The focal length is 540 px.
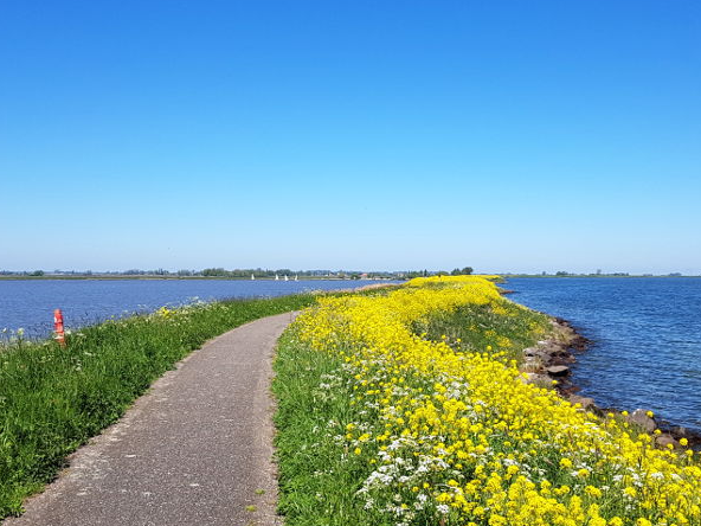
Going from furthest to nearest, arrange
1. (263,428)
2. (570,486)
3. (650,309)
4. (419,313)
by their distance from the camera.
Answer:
(650,309)
(419,313)
(263,428)
(570,486)

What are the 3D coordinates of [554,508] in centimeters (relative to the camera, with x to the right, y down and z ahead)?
(193, 232, 494)

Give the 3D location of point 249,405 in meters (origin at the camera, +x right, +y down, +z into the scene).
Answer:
(-2.25, 3.26, 12.40)

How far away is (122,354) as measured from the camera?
49.9 ft

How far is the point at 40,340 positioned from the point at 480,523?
15733 millimetres

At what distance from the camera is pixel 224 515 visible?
23.3 feet

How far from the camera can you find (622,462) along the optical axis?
719 cm

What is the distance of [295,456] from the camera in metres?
8.45

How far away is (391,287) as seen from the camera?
5773cm

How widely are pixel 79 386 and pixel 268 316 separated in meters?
21.9

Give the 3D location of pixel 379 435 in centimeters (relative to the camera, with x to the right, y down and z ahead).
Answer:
(45, 257, 798)

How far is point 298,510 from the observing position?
6835 mm

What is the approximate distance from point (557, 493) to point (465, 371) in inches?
215

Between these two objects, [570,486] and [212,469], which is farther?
[212,469]

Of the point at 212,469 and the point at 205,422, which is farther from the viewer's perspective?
the point at 205,422

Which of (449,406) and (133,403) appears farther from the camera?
(133,403)

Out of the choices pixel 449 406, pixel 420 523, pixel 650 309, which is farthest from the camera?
pixel 650 309

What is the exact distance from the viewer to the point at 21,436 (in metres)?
9.08

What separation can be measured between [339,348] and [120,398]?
18.1ft

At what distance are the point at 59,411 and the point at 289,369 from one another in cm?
543

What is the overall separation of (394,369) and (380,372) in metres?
0.42

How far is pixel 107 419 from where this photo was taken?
10992mm

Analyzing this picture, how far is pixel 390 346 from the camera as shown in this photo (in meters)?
14.2
